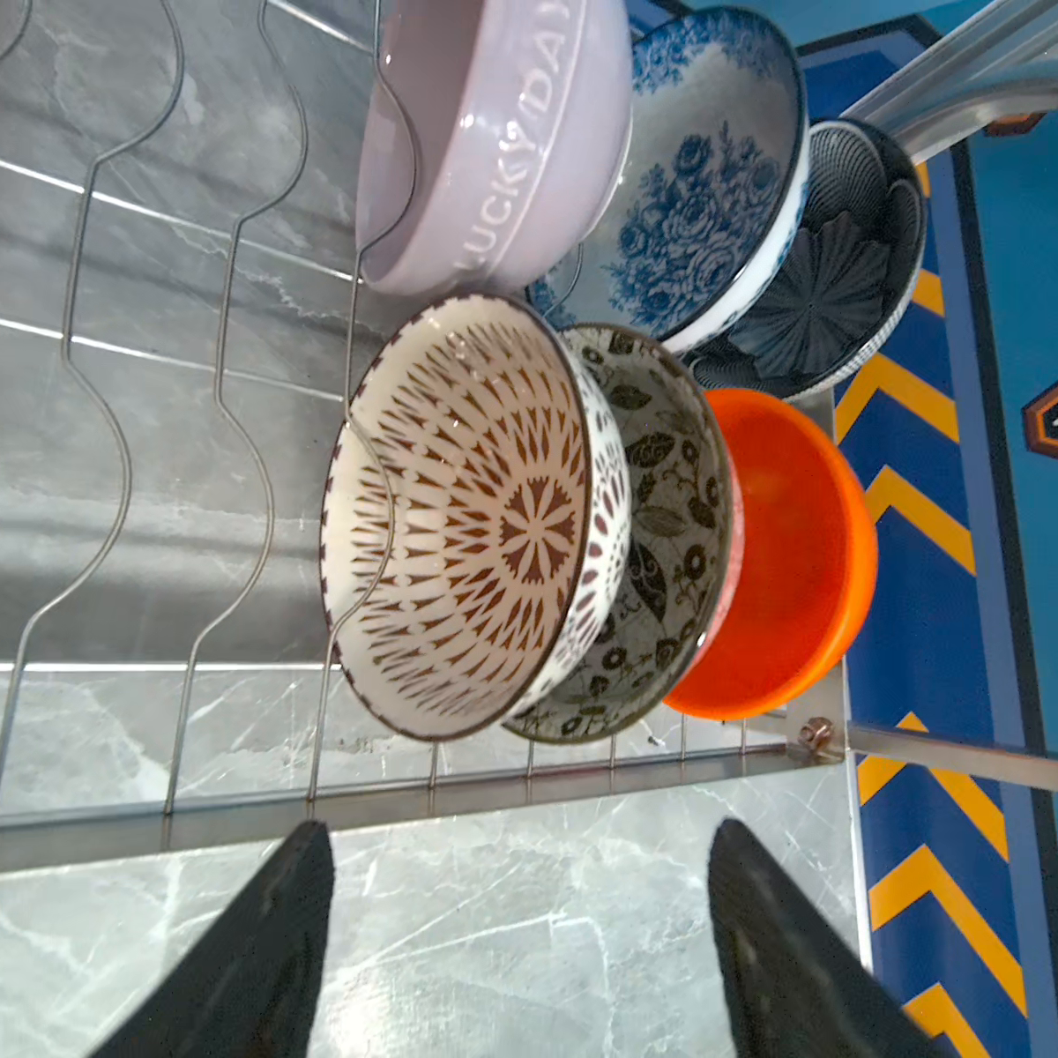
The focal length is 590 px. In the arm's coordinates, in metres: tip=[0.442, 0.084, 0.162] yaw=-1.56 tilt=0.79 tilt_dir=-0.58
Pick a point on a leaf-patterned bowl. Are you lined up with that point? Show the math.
Leaf-patterned bowl: pixel (684, 538)
Going straight down, the gripper lands at: (332, 721)
Error right in the image ≈ 0.094 m
Error up in the image ≈ 0.062 m
Image right, in the arm's axes = (cos(yaw), sin(yaw)) = (cos(-1.56), sin(-1.56)) = (0.011, -1.000)
Image up, in the arm's axes = (-sin(yaw), cos(yaw)) = (1.000, 0.011)
Move = error right × image right + error up × image up = 0.094 × (0.011, -1.000) + 0.062 × (1.000, 0.011) = (0.063, -0.093) m
Target = tip + move = (0.442, 0.084) + (0.063, -0.093) = (0.505, -0.009) m
Distance to move = √(0.063² + (-0.093)²) = 0.112 m
Lined up (within 0.02 m)? 0.112 ≥ 0.02, so no
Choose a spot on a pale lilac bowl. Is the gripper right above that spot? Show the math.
Pale lilac bowl: pixel (508, 75)
Going straight down, the gripper lands at: (332, 721)
Error right in the image ≈ 0.003 m
Error up in the image ≈ 0.149 m
Image right, in the arm's axes = (cos(yaw), sin(yaw)) = (cos(-1.56), sin(-1.56)) = (0.011, -1.000)
Image up, in the arm's axes = (-sin(yaw), cos(yaw)) = (1.000, 0.011)
Move = error right × image right + error up × image up = 0.003 × (0.011, -1.000) + 0.149 × (1.000, 0.011) = (0.149, -0.001) m
Target = tip + move = (0.442, 0.084) + (0.149, -0.001) = (0.591, 0.083) m
Distance to move = √(0.149² + (-0.001)²) = 0.149 m
Lined up (within 0.02 m)? 0.149 ≥ 0.02, so no
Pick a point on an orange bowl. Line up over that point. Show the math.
Orange bowl: pixel (808, 567)
Going straight down, the gripper lands at: (332, 721)
Error right in the image ≈ 0.143 m
Error up in the image ≈ 0.054 m
Image right, in the arm's axes = (cos(yaw), sin(yaw)) = (cos(-1.56), sin(-1.56)) = (0.011, -1.000)
Image up, in the arm's axes = (-sin(yaw), cos(yaw)) = (1.000, 0.011)
Move = error right × image right + error up × image up = 0.143 × (0.011, -1.000) + 0.054 × (1.000, 0.011) = (0.056, -0.142) m
Target = tip + move = (0.442, 0.084) + (0.056, -0.142) = (0.498, -0.058) m
Distance to move = √(0.056² + (-0.142)²) = 0.153 m
Lined up before the move (within 0.02 m)? 0.153 ≥ 0.02, so no
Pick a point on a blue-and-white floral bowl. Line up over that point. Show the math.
Blue-and-white floral bowl: pixel (673, 266)
Going straight down, the gripper lands at: (332, 721)
Error right in the image ≈ 0.125 m
Error up in the image ≈ 0.182 m
Image right, in the arm's axes = (cos(yaw), sin(yaw)) = (cos(-1.56), sin(-1.56)) = (0.011, -1.000)
Image up, in the arm's axes = (-sin(yaw), cos(yaw)) = (1.000, 0.011)
Move = error right × image right + error up × image up = 0.125 × (0.011, -1.000) + 0.182 × (1.000, 0.011) = (0.183, -0.123) m
Target = tip + move = (0.442, 0.084) + (0.183, -0.123) = (0.625, -0.039) m
Distance to move = √(0.183² + (-0.123)²) = 0.220 m
Lined up before the move (within 0.02 m)? 0.220 ≥ 0.02, so no
